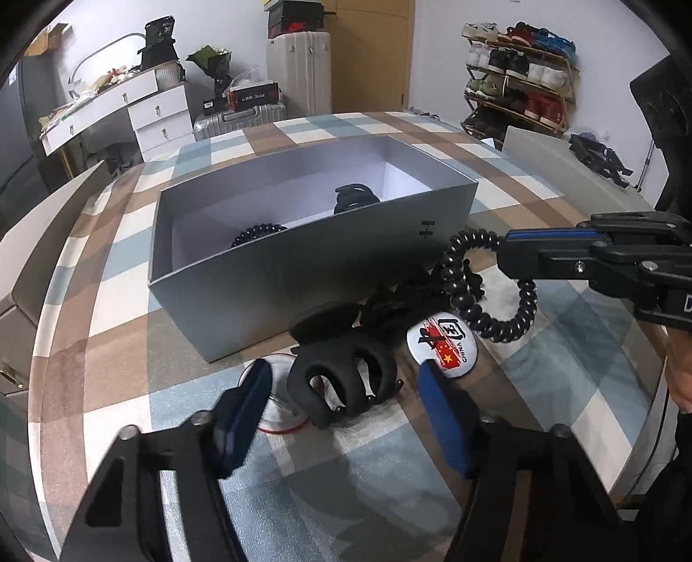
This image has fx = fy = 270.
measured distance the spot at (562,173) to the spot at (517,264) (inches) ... 15.8
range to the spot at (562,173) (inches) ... 12.5
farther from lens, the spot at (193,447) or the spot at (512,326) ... spot at (512,326)
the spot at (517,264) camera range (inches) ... 4.0
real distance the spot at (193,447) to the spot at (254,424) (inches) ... 1.1
